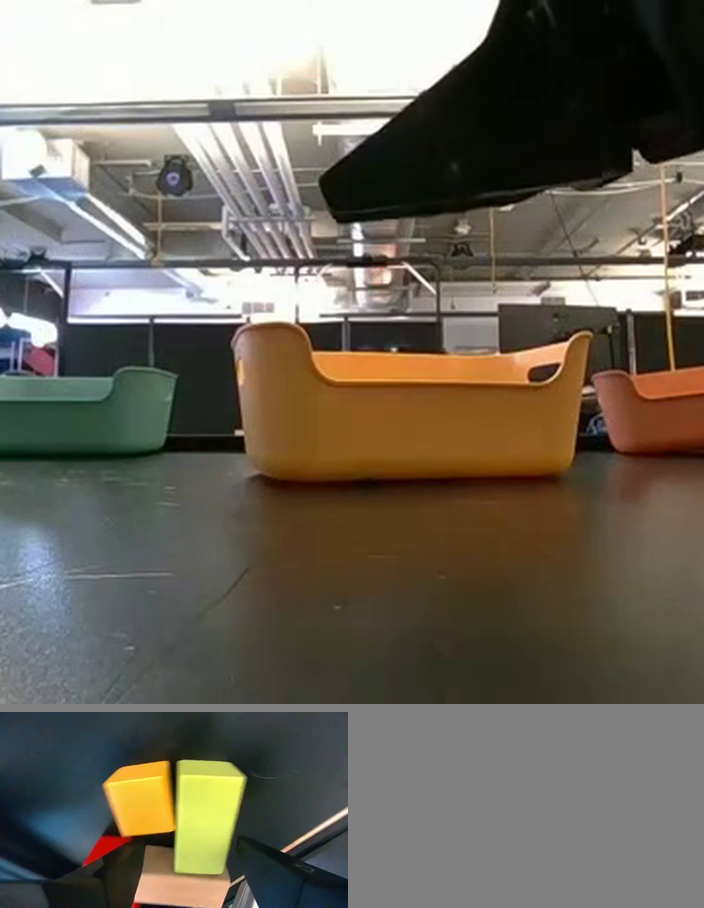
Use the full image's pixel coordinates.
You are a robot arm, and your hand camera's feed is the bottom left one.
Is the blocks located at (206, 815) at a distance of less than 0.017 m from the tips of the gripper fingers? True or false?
False.

